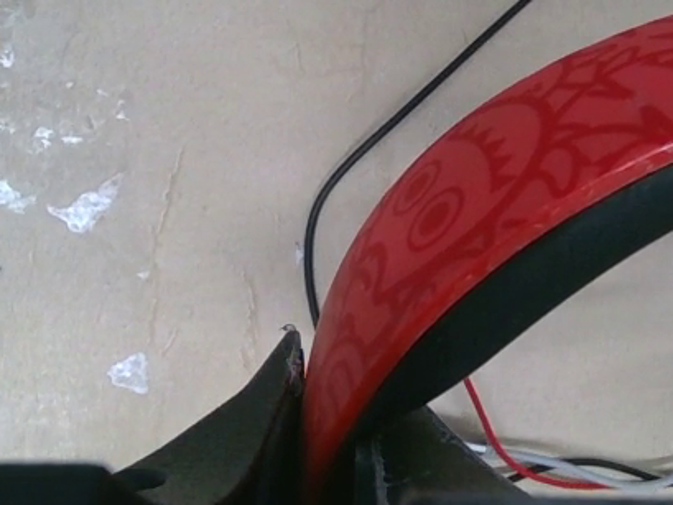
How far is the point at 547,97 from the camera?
8.8 centimetres

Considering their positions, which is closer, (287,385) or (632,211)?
(632,211)

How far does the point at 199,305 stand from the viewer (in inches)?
11.88

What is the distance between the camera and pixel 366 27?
296 mm

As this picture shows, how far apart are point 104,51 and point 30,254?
0.085 metres

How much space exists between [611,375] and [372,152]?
0.163 meters

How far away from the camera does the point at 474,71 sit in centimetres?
30.7

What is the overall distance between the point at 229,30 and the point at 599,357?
22.9cm

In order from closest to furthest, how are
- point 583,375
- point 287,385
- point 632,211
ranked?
1. point 632,211
2. point 287,385
3. point 583,375

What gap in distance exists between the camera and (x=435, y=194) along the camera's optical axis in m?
0.090

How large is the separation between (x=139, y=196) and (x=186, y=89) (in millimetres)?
47

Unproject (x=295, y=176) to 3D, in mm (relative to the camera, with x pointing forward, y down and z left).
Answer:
(300, -32, 17)

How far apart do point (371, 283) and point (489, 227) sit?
0.019 metres

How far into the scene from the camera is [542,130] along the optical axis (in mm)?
83

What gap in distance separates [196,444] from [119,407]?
8.93 inches

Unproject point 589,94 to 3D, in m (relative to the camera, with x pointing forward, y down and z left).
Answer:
(0.083, -0.019, -0.031)

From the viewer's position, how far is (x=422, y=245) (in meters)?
0.087

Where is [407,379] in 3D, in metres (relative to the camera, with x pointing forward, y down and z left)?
(0.088, 0.016, -0.009)

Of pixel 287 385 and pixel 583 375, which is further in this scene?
pixel 583 375

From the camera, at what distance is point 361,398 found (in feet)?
0.286

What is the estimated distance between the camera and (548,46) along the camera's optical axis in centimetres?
31.1

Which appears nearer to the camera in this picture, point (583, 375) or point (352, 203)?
point (352, 203)

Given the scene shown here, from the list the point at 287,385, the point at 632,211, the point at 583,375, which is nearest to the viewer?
the point at 632,211
